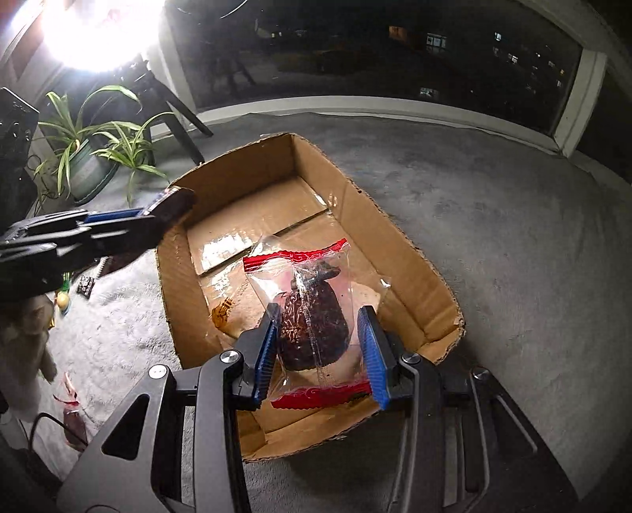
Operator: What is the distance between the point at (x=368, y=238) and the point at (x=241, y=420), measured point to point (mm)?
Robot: That's roughly 177 mm.
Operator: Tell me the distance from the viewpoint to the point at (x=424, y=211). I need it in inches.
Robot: Looks like 9.9 in.
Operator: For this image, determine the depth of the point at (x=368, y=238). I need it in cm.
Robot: Maybe 20.6 cm.
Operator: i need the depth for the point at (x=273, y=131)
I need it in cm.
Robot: 36.3 cm or so.
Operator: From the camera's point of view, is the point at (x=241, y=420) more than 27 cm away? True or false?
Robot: False.
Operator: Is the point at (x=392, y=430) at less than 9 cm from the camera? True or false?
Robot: False.
